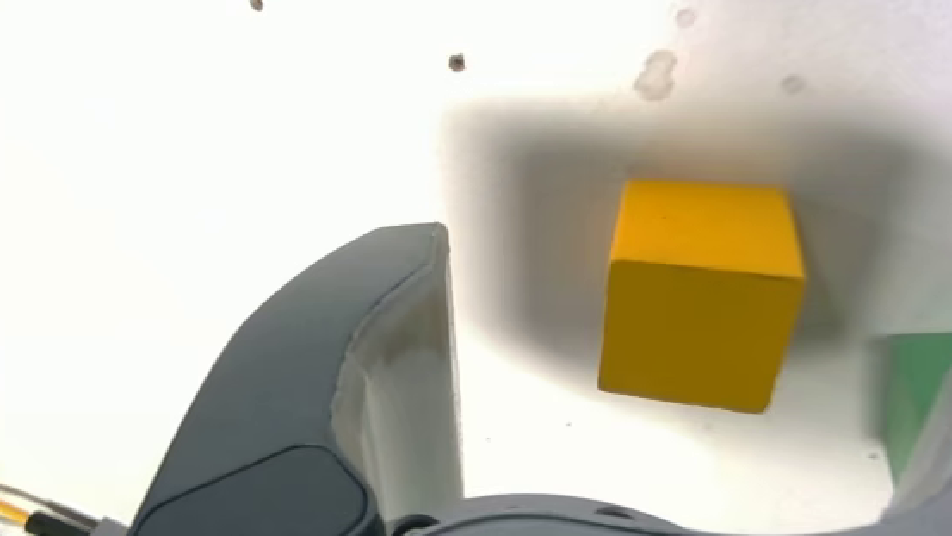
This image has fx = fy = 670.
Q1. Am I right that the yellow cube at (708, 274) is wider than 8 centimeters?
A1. no

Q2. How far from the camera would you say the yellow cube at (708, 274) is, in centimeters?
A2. around 14.0 centimeters

